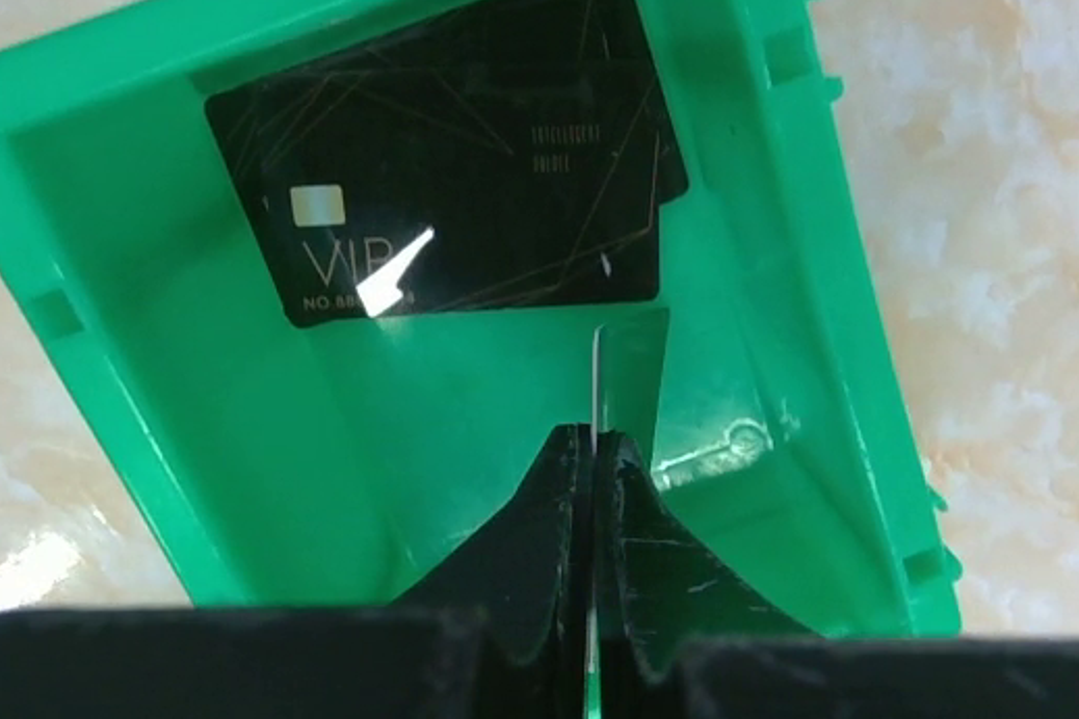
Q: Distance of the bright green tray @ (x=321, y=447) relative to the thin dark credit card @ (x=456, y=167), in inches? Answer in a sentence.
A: Taking depth into account, the thin dark credit card @ (x=456, y=167) and the bright green tray @ (x=321, y=447) are 2.7 inches apart.
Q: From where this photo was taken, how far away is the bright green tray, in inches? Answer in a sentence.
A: The bright green tray has a depth from the camera of 7.8 inches.
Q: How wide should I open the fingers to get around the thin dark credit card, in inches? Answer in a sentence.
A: In reality, the thin dark credit card is 2.4 inches wide.
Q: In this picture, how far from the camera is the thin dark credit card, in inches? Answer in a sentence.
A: The thin dark credit card has a depth from the camera of 7.6 inches.
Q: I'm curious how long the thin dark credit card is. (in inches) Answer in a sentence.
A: The true length of the thin dark credit card, not its pixel size, is 3.6 inches.
